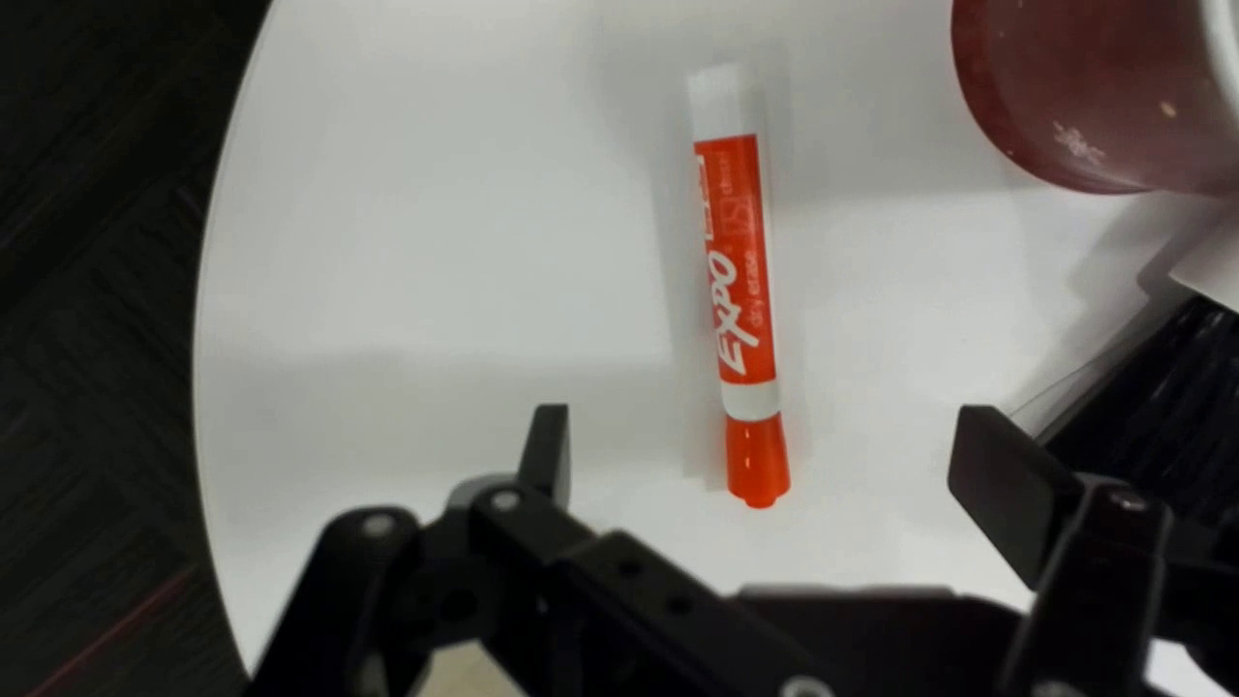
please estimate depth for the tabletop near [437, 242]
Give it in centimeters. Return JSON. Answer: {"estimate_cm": 20}
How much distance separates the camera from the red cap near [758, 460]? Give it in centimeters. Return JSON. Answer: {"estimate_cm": 21}
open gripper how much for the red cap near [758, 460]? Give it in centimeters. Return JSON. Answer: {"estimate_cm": 2}
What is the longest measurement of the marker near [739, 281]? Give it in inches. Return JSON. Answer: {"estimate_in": 5}
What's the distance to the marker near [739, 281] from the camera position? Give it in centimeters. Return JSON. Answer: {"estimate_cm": 19}
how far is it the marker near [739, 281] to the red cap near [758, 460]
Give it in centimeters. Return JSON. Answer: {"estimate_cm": 5}
